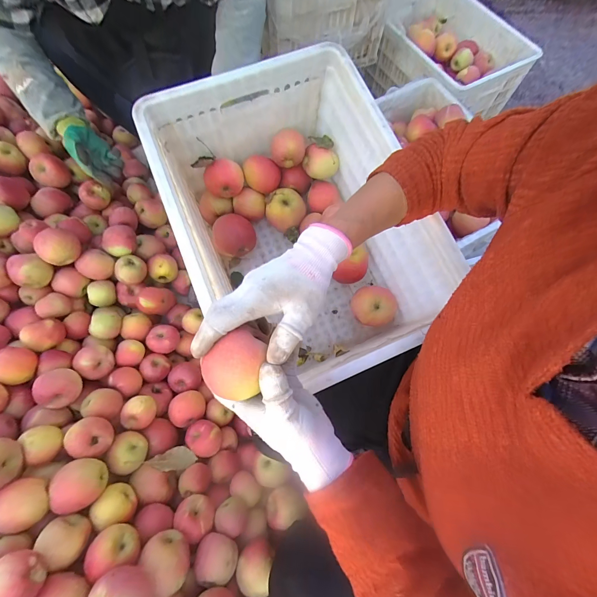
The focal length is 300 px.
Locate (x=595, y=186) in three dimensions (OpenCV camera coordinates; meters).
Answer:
(0.178, -0.067, 0.178)

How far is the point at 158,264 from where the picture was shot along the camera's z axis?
0.828 m

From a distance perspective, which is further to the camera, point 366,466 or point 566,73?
point 566,73

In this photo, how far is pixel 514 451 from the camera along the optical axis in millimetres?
188

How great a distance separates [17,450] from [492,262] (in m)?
0.806

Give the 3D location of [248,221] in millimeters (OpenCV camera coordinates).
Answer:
(-106, -164, 632)

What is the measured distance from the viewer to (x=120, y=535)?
53.0 cm

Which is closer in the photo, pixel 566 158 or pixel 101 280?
pixel 566 158

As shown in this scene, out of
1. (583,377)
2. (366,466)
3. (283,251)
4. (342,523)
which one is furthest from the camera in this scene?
(283,251)

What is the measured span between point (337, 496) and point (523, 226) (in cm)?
26.0

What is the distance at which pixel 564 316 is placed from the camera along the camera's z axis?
0.178 metres

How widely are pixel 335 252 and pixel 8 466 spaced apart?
27.43 inches

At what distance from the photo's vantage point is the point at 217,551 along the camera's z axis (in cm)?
57.9

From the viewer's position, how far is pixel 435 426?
0.235 metres

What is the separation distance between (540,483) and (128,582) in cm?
60.2

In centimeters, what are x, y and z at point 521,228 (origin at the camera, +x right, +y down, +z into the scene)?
(16.1, -5.0, 21.3)

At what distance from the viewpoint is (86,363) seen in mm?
686

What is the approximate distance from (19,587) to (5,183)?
870mm

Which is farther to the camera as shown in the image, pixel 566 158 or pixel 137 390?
pixel 137 390

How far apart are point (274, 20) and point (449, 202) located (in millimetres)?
674

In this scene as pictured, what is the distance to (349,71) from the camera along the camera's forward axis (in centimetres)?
46.1

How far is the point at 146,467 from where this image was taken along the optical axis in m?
0.648

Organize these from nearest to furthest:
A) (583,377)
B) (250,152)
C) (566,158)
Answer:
(583,377)
(566,158)
(250,152)
